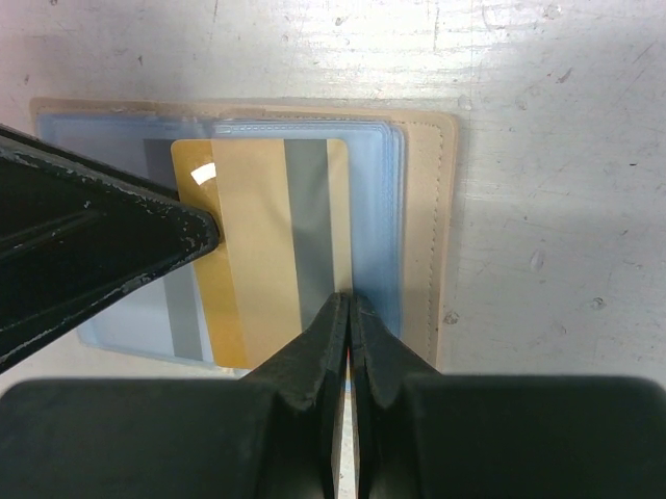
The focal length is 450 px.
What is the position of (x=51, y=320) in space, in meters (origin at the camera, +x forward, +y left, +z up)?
(0.118, 0.072, -0.018)

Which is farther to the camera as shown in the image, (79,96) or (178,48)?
(79,96)

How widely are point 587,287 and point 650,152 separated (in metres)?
0.040

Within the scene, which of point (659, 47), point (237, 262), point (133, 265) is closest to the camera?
point (659, 47)

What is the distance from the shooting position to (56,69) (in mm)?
169

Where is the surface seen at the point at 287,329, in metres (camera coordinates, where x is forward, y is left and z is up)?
(0.158, 0.015, -0.028)

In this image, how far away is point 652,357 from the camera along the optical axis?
0.127 meters

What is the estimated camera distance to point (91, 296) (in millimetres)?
125

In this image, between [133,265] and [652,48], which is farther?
[133,265]

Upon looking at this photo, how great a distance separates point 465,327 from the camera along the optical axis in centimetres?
14.4

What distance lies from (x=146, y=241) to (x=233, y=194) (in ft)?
0.096

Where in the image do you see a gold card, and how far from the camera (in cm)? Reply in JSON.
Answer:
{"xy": [252, 229], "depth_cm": 14.7}

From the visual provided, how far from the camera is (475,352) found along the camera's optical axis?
14.6cm

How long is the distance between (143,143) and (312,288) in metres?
0.080

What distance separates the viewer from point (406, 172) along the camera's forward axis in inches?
5.29

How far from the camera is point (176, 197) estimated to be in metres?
0.154

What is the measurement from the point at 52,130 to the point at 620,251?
0.202 metres

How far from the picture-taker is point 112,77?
162mm
